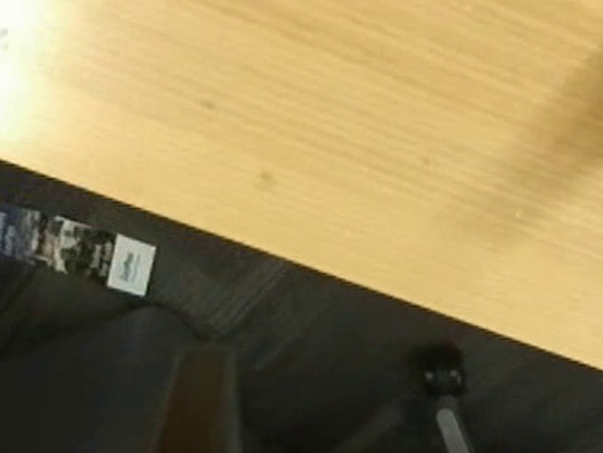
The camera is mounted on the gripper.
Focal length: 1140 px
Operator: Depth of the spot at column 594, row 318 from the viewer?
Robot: about 41.3 cm
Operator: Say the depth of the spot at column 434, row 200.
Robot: about 39.9 cm
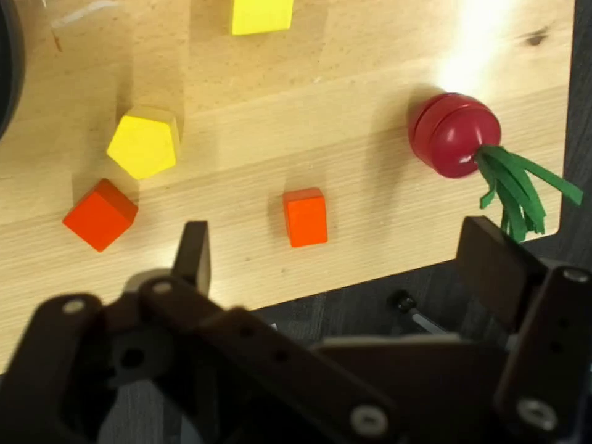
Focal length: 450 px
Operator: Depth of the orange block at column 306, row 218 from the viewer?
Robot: about 34.1 cm
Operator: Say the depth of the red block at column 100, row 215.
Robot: about 31.5 cm
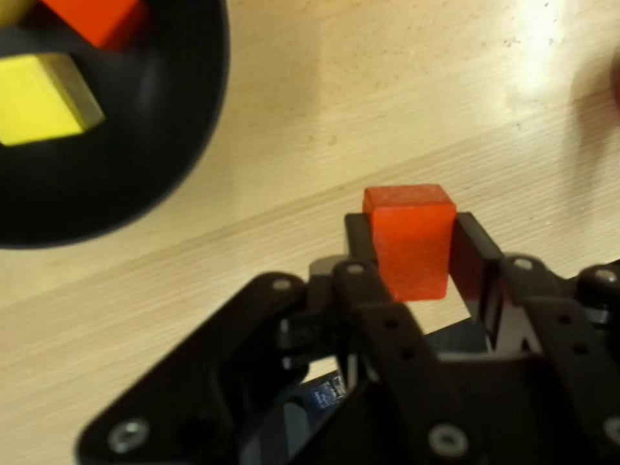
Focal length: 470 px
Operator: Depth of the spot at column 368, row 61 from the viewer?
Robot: about 27.5 cm
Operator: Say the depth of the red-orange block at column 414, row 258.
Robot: about 16.0 cm
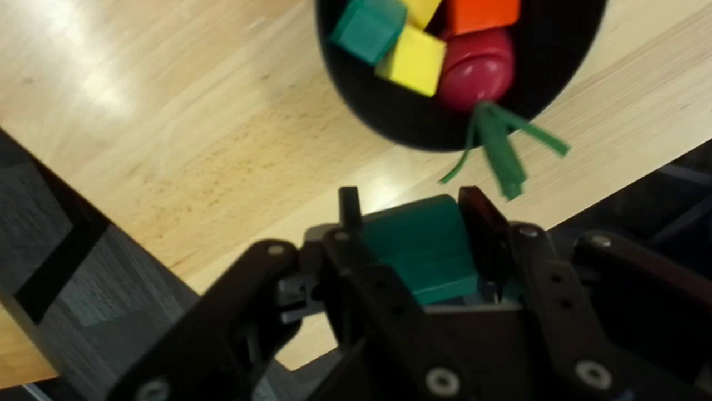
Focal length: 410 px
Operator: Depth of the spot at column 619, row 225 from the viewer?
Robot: about 134.7 cm
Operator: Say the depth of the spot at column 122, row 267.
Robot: about 125.5 cm
